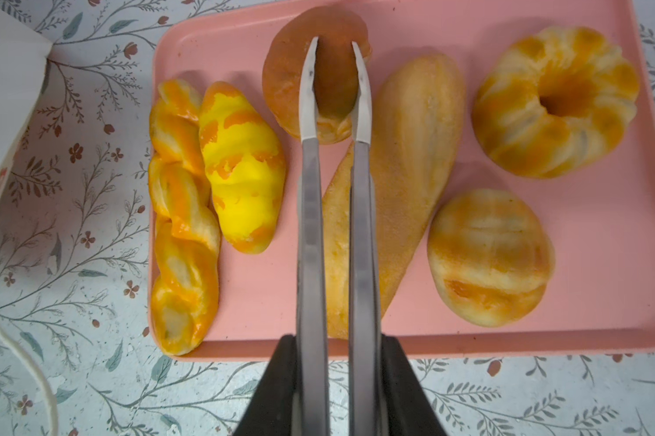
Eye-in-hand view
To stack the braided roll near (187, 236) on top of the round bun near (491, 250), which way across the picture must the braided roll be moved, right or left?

Right

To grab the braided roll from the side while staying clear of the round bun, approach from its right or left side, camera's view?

Left

